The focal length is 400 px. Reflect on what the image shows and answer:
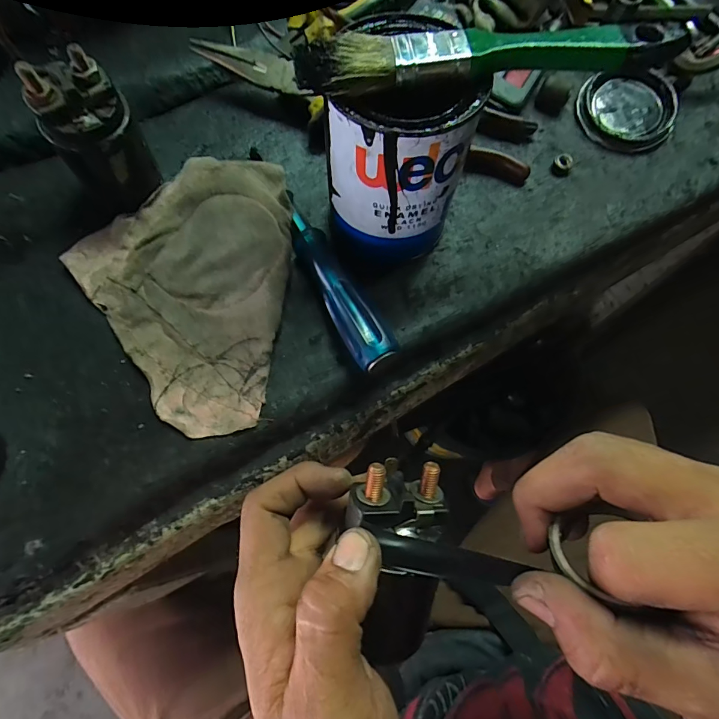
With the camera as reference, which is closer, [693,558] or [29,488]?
[693,558]

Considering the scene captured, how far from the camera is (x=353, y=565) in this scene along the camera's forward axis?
0.156m

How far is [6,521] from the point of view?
209 mm

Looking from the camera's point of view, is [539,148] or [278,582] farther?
[539,148]

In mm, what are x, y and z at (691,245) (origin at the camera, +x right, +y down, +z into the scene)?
(438, -150, 533)

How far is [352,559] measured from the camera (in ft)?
0.518

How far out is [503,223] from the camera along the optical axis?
0.293 meters

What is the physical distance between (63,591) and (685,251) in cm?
73.4

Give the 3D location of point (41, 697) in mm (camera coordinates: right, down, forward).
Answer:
(-679, 721, 861)

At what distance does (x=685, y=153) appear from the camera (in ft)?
1.044

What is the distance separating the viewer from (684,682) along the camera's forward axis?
0.125 m

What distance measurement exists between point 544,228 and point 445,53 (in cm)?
14.9

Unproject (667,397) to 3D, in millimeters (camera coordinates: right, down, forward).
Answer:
(1160, 141, 1519)

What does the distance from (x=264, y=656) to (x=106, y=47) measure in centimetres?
43.7

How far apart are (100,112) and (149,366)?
0.145 meters

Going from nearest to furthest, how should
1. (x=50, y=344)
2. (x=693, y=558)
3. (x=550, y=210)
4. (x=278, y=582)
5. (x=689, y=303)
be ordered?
(x=693, y=558), (x=278, y=582), (x=50, y=344), (x=550, y=210), (x=689, y=303)

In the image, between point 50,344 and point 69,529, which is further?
point 50,344

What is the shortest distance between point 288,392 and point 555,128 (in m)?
0.302

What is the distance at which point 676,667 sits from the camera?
0.412ft

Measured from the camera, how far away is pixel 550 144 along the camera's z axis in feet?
1.053

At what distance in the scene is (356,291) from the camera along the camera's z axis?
242 millimetres

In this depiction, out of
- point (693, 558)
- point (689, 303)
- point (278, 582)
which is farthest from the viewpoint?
point (689, 303)

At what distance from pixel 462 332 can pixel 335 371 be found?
0.094 metres
